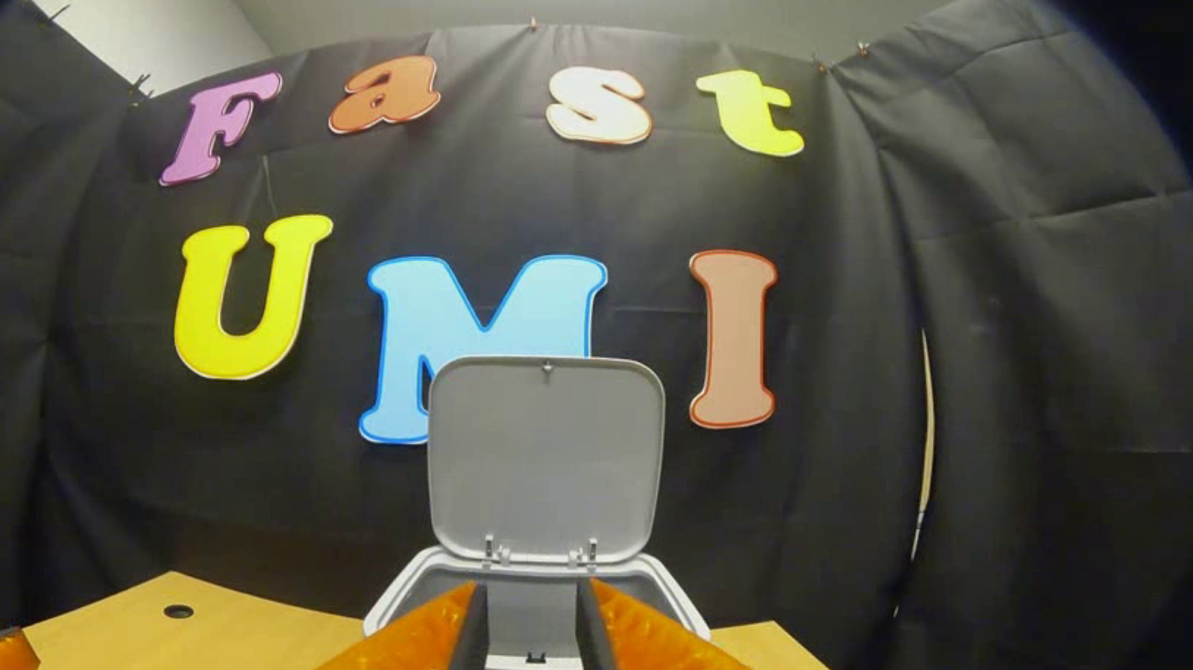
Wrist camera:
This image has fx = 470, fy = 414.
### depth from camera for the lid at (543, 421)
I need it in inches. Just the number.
14.7

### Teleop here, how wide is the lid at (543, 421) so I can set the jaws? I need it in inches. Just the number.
7.7

